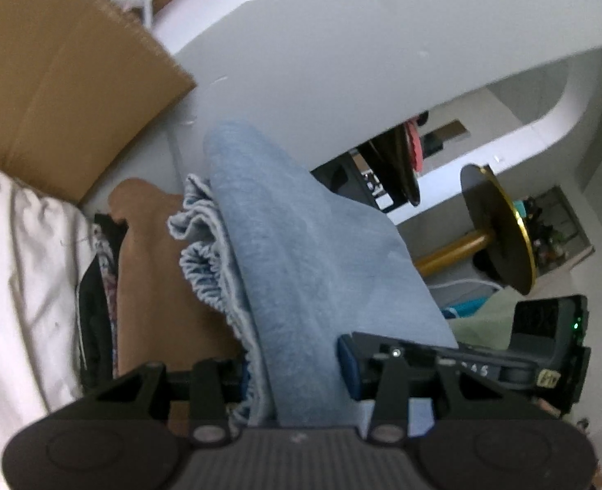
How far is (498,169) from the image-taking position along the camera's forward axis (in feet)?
6.307

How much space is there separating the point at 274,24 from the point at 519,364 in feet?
1.017

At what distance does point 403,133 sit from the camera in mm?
538

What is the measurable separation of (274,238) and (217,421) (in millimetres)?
80

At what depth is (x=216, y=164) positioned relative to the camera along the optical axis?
13.9 centimetres

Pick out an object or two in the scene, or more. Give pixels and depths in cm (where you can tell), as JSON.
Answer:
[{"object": "tan fabric", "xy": [158, 270]}, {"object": "white table", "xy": [343, 48], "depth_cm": 23.3}, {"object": "gold post", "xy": [503, 233], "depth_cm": 88.4}, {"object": "light blue denim garment", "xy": [302, 246]}, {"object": "ruffled elastic band", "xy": [207, 246]}]

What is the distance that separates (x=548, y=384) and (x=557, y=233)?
9.164 feet

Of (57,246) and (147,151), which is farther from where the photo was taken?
(147,151)

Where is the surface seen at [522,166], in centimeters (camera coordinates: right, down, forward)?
(176.4, -66.9, 192.7)

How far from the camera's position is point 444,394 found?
0.072 metres

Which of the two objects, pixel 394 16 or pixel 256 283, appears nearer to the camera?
pixel 256 283

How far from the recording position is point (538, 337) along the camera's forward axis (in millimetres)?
174

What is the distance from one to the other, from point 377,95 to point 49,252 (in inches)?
13.57

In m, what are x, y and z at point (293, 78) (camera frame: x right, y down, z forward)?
(-0.006, -0.150, 0.249)

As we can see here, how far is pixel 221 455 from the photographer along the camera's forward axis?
0.160 ft

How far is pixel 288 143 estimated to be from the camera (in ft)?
1.002

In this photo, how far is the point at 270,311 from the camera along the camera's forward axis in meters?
0.116

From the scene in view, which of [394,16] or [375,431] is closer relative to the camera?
[375,431]
